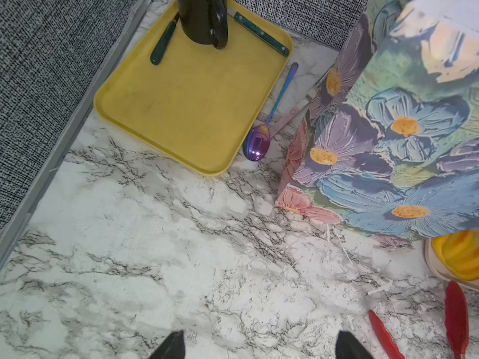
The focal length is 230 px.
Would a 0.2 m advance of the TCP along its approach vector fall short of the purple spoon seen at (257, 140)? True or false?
true
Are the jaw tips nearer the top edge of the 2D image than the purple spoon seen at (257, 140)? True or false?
False.
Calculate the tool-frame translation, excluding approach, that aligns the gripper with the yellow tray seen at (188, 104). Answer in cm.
The gripper should go 10.9 cm to the left and 6.4 cm up.
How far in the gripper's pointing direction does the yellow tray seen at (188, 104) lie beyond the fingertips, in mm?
The yellow tray seen at (188, 104): 342 mm.
